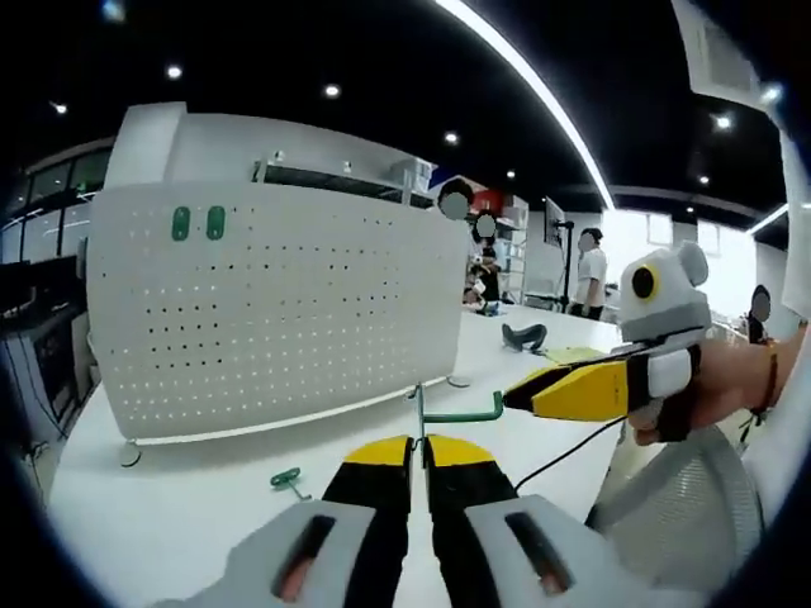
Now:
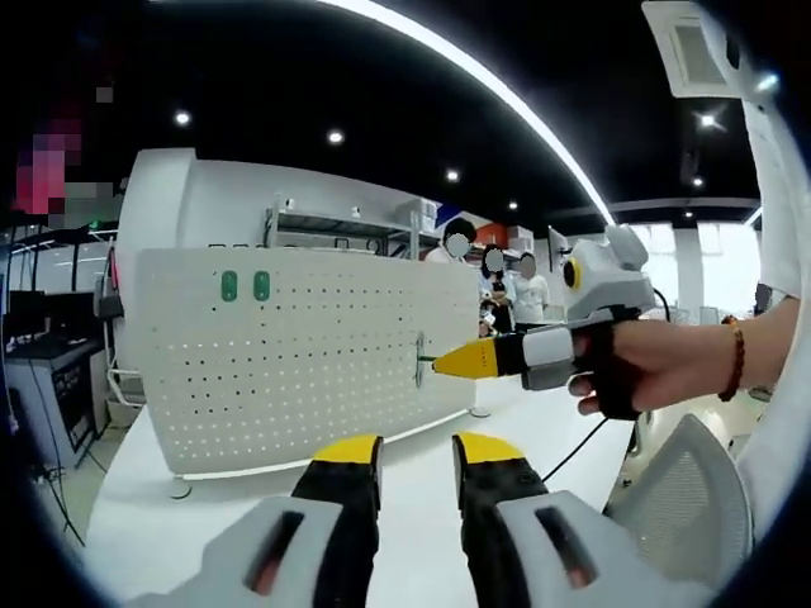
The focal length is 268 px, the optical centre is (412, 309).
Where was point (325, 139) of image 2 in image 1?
[320, 93]
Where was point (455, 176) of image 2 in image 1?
[454, 139]
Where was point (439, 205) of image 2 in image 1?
[434, 167]
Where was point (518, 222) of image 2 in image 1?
[515, 192]
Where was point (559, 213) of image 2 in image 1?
[558, 188]
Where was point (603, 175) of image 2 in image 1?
[608, 156]
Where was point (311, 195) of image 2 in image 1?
[302, 151]
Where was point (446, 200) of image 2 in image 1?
[442, 163]
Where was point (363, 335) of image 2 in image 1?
[343, 283]
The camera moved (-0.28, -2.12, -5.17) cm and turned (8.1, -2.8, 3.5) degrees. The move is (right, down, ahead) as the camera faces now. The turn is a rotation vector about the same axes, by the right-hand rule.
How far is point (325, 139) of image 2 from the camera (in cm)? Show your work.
In image 1: (320, 93)
Lens distortion: too large to triangulate
Estimated depth ≈ 255.7 cm
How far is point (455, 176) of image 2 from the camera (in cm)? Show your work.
In image 1: (454, 139)
Lens distortion: too large to triangulate
Estimated depth ≈ 361.5 cm
